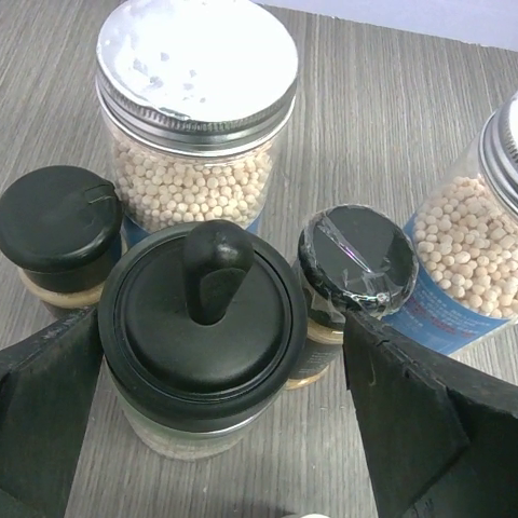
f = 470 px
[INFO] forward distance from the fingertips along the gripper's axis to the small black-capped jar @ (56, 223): 0.02 meters.
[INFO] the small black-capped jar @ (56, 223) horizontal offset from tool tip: 0.05 meters to the left.
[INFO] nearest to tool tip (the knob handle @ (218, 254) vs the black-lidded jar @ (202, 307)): The black-lidded jar.
